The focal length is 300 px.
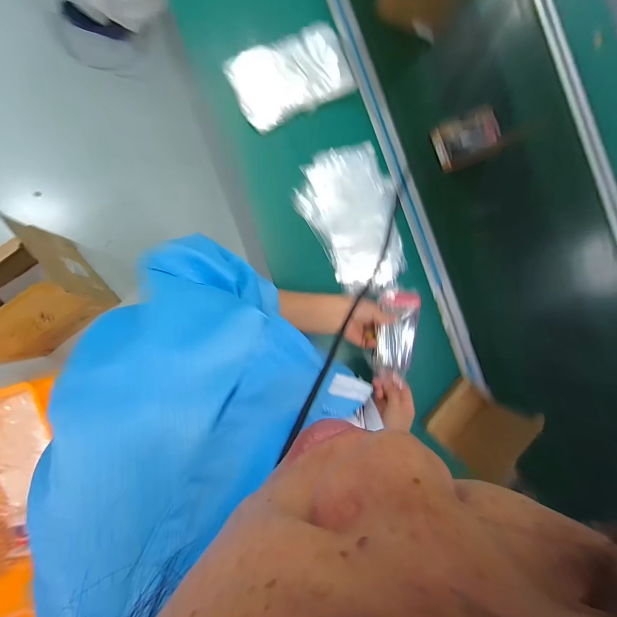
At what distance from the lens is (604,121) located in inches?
29.86

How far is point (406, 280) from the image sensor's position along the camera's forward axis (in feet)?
2.00

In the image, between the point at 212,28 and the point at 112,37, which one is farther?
the point at 112,37

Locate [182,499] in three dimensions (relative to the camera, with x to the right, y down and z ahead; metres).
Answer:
(-0.055, 0.083, 0.129)

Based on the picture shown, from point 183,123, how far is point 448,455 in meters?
1.81

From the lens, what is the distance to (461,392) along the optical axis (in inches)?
24.16

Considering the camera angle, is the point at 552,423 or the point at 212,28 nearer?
the point at 212,28

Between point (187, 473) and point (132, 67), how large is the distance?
190.7cm

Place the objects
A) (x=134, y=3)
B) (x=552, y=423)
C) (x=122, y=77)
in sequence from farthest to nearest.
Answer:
(x=122, y=77) > (x=134, y=3) > (x=552, y=423)

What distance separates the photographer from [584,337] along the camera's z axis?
0.82 meters

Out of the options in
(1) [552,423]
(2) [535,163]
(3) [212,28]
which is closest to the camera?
(3) [212,28]

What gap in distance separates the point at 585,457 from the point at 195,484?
4.618 feet

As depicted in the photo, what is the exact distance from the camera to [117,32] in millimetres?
1289

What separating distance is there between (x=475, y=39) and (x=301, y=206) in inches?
23.86

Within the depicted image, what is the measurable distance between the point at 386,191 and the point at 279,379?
1.771 feet

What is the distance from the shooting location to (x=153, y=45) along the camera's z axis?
132.1 cm

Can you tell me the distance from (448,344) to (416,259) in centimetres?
19.3

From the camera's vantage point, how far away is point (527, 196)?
931mm

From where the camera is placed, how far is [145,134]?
5.130ft

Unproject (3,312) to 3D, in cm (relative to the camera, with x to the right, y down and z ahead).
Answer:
(-99.0, 1.2, 96.0)

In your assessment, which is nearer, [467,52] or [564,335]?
[467,52]

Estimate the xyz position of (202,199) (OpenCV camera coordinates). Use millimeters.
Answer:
(-610, -629, 1705)

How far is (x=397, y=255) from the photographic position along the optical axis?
611mm
